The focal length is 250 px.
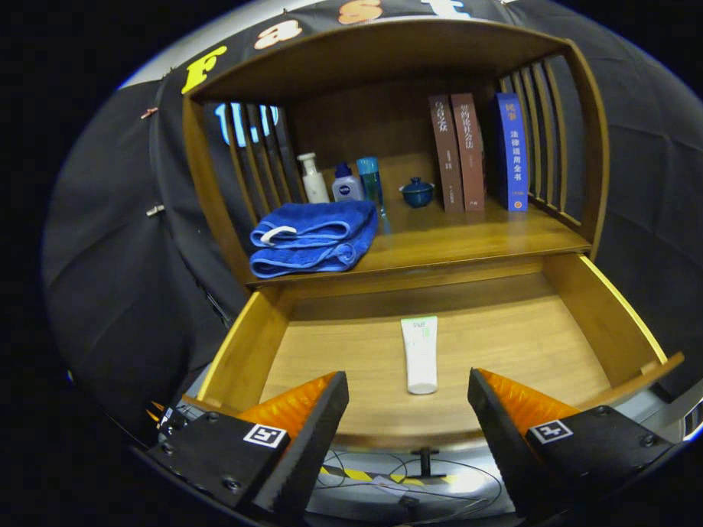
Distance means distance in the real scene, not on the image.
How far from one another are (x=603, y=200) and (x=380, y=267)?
324 mm

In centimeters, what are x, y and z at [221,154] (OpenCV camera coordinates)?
(-61.2, -54.3, 90.8)

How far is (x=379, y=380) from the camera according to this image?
0.29 meters

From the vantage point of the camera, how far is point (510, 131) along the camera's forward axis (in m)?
0.30

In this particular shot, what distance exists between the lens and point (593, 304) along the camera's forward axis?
20.5 cm

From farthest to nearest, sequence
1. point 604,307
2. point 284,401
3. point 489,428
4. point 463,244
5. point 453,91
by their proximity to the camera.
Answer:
1. point 453,91
2. point 463,244
3. point 604,307
4. point 284,401
5. point 489,428

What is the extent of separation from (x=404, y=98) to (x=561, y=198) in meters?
0.43

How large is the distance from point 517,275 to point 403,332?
245 mm

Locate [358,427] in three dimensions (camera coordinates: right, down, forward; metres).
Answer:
(-0.005, 0.222, 0.238)

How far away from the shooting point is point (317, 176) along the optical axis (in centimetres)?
49.5

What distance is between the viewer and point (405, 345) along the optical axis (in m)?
0.32

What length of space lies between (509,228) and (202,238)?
132.2cm

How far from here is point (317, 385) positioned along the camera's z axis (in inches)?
4.92

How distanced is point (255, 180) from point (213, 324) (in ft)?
3.91

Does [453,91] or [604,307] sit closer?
[604,307]

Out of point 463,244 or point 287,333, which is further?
point 287,333

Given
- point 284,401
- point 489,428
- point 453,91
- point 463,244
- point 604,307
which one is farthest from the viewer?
point 453,91

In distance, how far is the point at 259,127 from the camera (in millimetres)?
437

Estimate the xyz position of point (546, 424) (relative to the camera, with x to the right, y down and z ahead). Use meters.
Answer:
(0.065, 0.068, 0.050)

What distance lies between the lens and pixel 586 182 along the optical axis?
0.21 metres

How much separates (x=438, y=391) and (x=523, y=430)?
224mm

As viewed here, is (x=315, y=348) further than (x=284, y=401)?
Yes

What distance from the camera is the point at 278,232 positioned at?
1.161ft
